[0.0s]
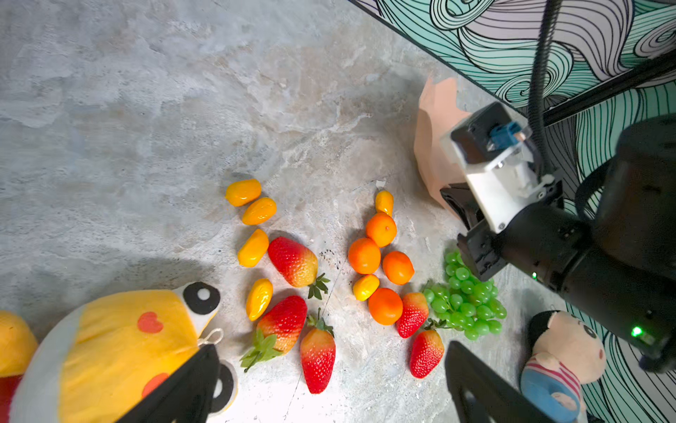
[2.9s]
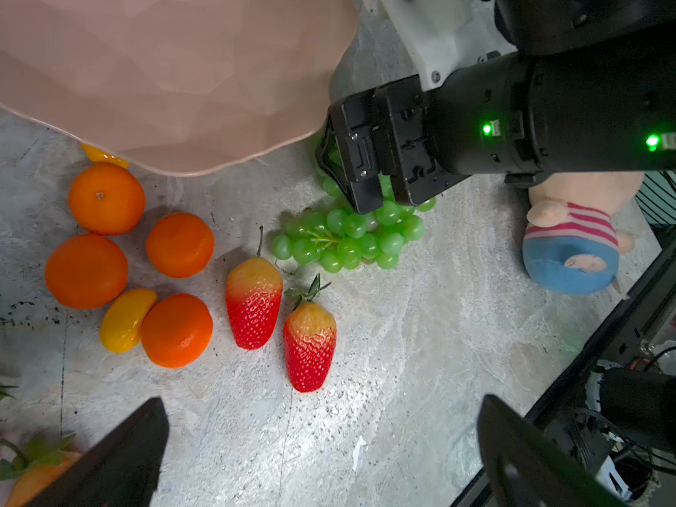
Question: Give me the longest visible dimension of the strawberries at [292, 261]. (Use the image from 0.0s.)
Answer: ~2.4 inches

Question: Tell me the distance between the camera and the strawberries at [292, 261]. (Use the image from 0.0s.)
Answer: ~9.9 inches

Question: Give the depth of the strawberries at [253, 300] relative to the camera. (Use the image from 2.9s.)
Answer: ~8.8 inches

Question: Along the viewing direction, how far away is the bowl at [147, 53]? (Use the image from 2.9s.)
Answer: ~10.0 inches

